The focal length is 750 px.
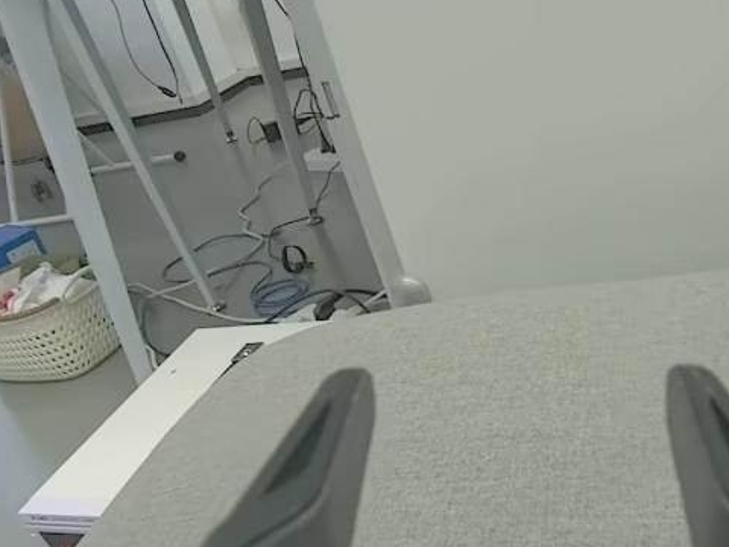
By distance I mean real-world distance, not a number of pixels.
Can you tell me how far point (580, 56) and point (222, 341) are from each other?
602mm

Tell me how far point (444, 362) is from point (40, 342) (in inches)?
48.81

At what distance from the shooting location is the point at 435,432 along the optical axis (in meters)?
0.366

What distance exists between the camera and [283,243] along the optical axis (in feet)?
5.781

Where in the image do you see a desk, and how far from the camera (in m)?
(28,64), 1.088 m

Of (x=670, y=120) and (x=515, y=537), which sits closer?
(x=515, y=537)

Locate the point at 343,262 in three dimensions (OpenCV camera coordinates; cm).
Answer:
(-3.6, -2.5, 158.1)

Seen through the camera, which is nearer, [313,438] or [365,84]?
[313,438]

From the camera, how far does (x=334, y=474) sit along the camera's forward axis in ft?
0.284

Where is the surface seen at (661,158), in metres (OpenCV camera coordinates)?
(0.263, -0.104, 0.632)

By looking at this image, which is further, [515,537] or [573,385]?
[573,385]

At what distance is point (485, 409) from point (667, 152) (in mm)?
374

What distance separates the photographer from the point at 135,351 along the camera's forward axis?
50.28 inches

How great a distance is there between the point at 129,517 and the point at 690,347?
31.1cm

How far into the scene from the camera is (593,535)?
27.2 cm

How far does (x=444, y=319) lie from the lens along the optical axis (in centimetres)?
48.0

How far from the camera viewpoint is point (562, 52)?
0.623 meters

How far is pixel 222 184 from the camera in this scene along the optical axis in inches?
92.34
